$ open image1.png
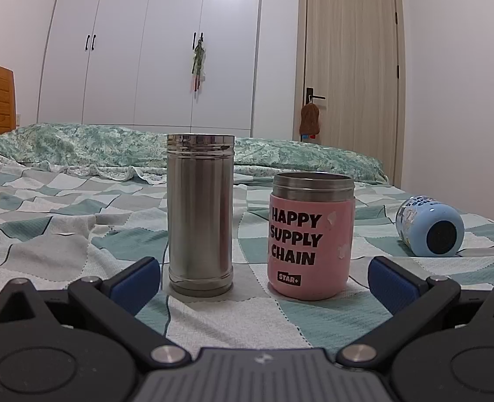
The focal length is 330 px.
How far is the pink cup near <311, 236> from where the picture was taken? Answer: The camera is 0.9 feet from the pink cup near <311, 236>.
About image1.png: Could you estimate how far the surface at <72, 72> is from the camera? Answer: Its depth is about 7.1 feet.
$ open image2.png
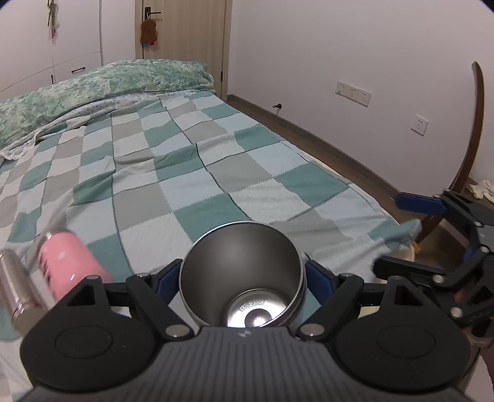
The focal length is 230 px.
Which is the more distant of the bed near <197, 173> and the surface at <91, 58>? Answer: The surface at <91, 58>, it's more distant.
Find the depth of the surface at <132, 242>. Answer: The surface at <132, 242> sits about 1.0 feet away.
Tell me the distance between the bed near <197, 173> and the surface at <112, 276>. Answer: About 0.9 feet, straight-line.
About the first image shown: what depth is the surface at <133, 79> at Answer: I'd say 7.2 feet.
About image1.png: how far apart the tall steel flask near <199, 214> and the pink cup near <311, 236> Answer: About 0.3 feet, straight-line.
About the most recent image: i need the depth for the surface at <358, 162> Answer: It's roughly 4.5 feet from the lens.
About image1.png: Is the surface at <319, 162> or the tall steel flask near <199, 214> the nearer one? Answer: The tall steel flask near <199, 214>, I think.
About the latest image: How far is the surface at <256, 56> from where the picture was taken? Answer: I'd estimate 5.7 feet.
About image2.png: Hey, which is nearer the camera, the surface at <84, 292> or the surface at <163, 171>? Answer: That would be the surface at <84, 292>.
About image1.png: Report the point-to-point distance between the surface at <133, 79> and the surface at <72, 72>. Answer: Approximately 1.8 feet.
